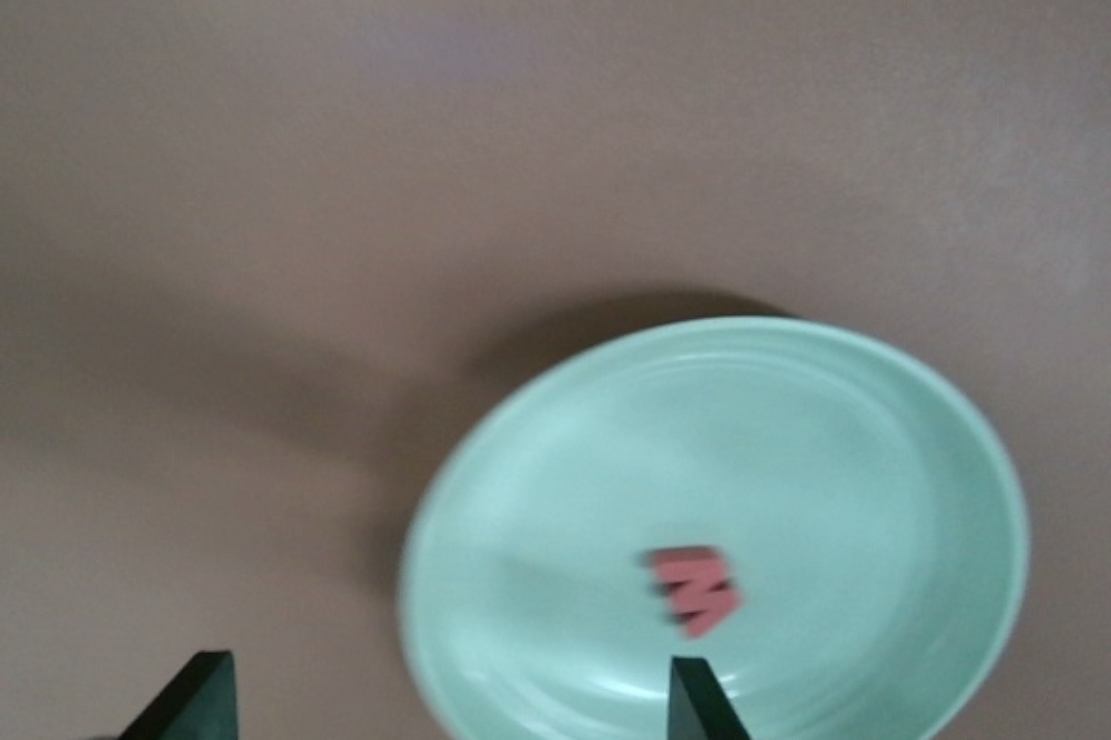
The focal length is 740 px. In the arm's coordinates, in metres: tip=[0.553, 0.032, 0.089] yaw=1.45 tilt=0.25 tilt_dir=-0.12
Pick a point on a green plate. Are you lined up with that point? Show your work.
Green plate: pixel (467, 514)
Going straight down, the gripper lands at: (470, 506)
Offset right in the picture ≈ -0.002 m
Offset up in the picture ≈ -0.004 m
Picture right, in the arm's axes = (cos(yaw), sin(yaw)) = (cos(1.45), sin(1.45)) = (0.121, 0.993)
Picture up, in the arm's axes = (-sin(yaw), cos(yaw)) = (-0.993, 0.121)
Move = offset right * picture right + offset up * picture up = -0.002 * (0.121, 0.993) + (-0.004) * (-0.993, 0.121) = (0.004, -0.002) m
Target = tip + move = (0.553, 0.032) + (0.004, -0.002) = (0.557, 0.030) m
Distance to move = sqrt(0.004^2 + (-0.002)^2) = 0.004 m
Lined up (within 0.02 m)? 0.004 < 0.02, so yes
